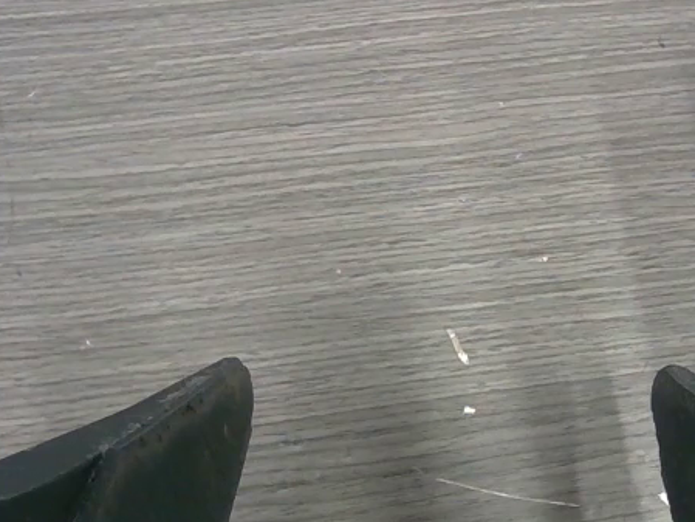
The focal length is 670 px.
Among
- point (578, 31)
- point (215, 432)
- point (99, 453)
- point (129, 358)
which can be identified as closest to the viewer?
point (99, 453)

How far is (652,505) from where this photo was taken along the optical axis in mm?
157

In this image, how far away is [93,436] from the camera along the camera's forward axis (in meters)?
0.107

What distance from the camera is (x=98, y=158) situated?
8.55 inches

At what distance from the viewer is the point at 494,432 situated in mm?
169

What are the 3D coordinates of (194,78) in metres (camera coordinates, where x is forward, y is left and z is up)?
(0.225, 0.047, 0.057)

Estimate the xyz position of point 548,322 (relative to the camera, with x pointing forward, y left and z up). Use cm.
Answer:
(17.9, -5.6, -1.7)

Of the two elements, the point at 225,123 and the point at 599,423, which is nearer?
the point at 599,423

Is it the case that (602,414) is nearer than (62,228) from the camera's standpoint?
Yes

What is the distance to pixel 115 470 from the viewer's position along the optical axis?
9.6 cm

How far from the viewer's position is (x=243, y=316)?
0.191 m

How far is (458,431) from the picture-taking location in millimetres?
171

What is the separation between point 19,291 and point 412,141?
119 millimetres

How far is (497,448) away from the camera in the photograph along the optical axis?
0.168 m

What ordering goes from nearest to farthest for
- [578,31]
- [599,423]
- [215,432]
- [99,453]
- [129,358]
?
[99,453] < [215,432] < [599,423] < [129,358] < [578,31]

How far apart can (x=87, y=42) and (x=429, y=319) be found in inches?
5.71

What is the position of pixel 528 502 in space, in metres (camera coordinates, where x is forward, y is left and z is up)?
(0.162, -0.046, -0.061)

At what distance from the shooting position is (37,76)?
0.232 m

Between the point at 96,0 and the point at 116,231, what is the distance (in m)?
0.087

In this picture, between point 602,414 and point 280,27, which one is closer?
point 602,414

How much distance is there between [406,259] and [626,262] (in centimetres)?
6.3

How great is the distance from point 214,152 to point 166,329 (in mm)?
56

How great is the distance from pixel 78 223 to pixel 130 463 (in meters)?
0.125
